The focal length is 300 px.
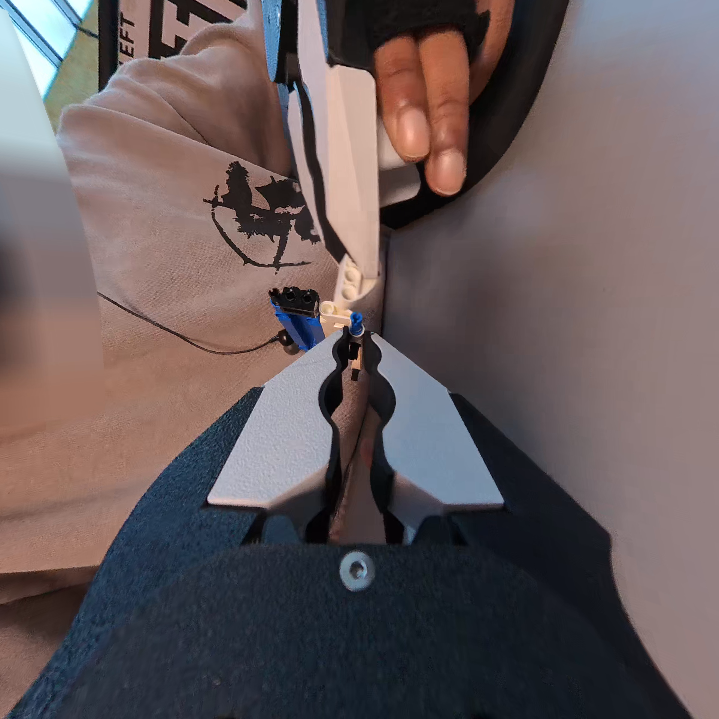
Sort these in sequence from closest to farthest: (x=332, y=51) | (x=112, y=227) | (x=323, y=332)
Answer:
1. (x=332, y=51)
2. (x=323, y=332)
3. (x=112, y=227)

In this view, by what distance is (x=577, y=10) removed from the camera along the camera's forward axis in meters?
0.143

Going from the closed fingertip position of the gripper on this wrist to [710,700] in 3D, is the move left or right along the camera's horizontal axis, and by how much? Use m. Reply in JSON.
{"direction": "right", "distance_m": 0.073}

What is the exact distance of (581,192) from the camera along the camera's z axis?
119 mm

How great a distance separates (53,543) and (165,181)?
27.5 centimetres

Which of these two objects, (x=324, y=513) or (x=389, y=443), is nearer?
(x=389, y=443)

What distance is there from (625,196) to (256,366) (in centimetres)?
22.2

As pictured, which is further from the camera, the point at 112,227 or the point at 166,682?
the point at 112,227

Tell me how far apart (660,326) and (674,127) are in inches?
2.56

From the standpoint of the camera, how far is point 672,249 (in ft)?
0.287

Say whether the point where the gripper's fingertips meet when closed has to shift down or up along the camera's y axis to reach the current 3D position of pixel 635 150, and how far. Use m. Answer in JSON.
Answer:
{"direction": "up", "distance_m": 0.057}

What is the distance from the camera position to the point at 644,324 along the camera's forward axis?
0.090 metres

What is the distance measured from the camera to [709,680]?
2.50 inches

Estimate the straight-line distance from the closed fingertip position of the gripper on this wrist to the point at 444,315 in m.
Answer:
0.063

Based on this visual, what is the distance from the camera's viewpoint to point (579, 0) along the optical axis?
14.3 cm

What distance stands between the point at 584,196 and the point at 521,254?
1.16 inches

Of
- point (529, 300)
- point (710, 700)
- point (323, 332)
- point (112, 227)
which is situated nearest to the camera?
point (710, 700)

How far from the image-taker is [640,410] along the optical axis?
0.085 m

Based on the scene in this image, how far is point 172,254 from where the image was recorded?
0.776 ft

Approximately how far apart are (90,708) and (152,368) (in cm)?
21.6

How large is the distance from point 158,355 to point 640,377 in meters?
0.261

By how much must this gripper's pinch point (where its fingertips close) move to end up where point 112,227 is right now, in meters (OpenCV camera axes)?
(-0.189, -0.087, 0.078)

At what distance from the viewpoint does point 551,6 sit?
0.484ft

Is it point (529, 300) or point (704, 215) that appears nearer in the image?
point (704, 215)

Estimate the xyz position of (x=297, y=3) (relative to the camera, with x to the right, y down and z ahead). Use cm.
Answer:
(-2.2, -12.6, 10.7)

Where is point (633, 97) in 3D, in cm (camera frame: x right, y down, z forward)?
(9.9, -9.4, 10.8)

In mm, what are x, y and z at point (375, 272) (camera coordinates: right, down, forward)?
(6, -34, 117)
